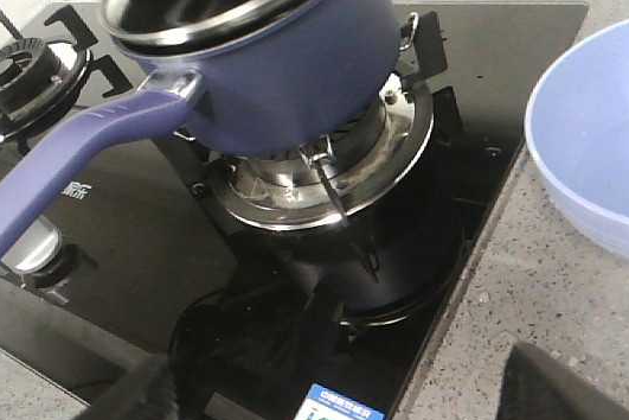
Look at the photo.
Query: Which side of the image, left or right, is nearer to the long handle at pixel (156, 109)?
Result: left
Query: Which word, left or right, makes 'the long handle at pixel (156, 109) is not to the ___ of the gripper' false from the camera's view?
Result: left
